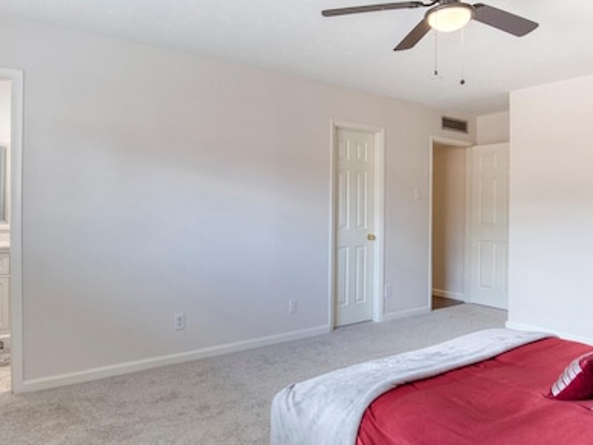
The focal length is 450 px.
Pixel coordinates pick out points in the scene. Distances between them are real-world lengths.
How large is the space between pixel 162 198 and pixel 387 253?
247 centimetres

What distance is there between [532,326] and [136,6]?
4.31m

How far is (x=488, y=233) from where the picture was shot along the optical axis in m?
5.49

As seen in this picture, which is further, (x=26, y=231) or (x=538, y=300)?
(x=538, y=300)

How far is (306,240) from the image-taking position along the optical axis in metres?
4.23

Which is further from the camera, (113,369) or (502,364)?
(113,369)

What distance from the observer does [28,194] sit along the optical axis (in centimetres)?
303

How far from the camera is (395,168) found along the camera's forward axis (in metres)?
4.85

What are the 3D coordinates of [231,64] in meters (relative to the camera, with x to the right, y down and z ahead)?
(-0.53, -1.32, 3.74)

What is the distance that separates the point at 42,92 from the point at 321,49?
1953 mm

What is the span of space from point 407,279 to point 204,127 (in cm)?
280

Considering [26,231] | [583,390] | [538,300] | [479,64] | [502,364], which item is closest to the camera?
[583,390]

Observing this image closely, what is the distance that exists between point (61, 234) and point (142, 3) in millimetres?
1606

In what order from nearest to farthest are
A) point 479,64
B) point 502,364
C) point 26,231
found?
point 502,364 → point 26,231 → point 479,64

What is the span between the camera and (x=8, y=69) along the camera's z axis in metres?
2.94

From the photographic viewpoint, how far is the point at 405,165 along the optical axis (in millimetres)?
4939

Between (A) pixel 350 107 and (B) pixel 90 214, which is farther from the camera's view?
(A) pixel 350 107

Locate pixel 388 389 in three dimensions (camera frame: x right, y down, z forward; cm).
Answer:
(36, 63, 171)

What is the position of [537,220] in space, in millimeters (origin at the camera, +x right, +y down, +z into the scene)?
(2352, -18, 4253)

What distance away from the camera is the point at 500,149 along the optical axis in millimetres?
5309

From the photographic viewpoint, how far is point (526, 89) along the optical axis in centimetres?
427

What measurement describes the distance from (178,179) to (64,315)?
4.03 ft

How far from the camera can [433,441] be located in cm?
141
